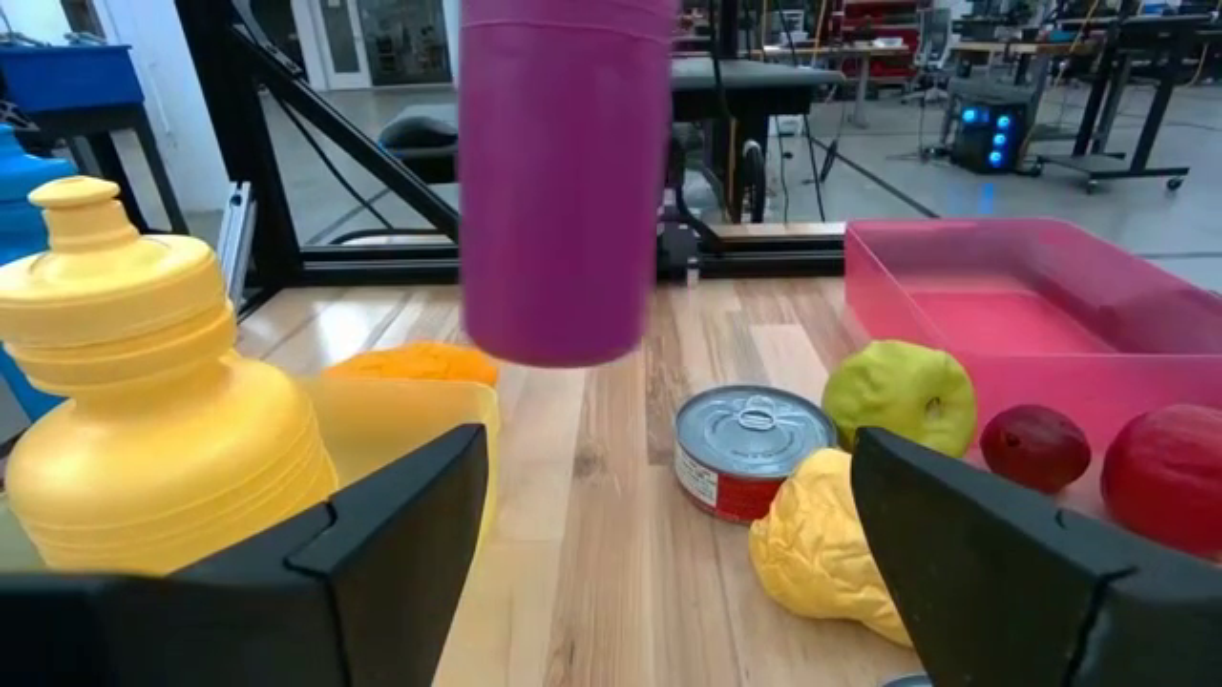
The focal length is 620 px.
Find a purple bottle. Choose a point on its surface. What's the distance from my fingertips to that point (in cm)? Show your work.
Where the fingertips would meet: at (671, 450), depth ~ 10.9 cm
Purple bottle: at (564, 182), depth ~ 19.0 cm
Ahead = object depth - fingertip depth = 19.0 - 10.9 = 8.1 cm
Right of the fingertips ~ -2.5 cm
Down from the fingertips ~ -6.9 cm
Straight-line distance = sqrt(ahead**2 + right**2 + down**2) = sqrt(8.1**2 + (-2.5)**2 + (-6.9)**2) = 10.9 cm
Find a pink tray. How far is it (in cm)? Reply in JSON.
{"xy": [1032, 306], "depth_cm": 53.5}
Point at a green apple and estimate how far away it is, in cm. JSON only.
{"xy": [898, 401], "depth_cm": 30.4}
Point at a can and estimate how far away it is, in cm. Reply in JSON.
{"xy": [745, 447], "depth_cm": 32.2}
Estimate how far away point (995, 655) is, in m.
0.07
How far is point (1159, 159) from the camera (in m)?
4.15
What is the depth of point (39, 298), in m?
0.14
